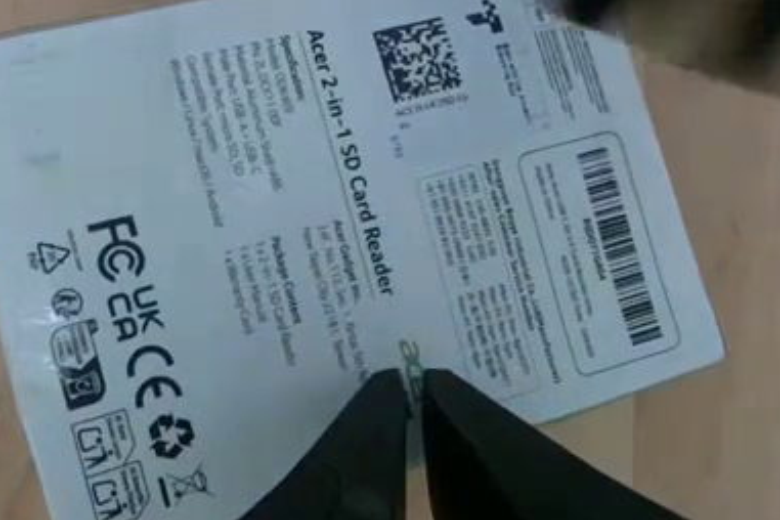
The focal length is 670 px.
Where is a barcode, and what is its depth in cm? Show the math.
Location: (594, 162)
Edge pixels: (590, 150), (647, 340)
Size in the image = √((647 - 590)² + (340 - 150)²) = 198 px
Physical size ≈ 3.4 cm
Distance = focal length · physical size / size in the image = 670 · 3.4 / 198 = 11.5 cm
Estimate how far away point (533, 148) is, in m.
0.111
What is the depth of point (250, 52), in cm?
10.4
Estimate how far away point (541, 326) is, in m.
0.108
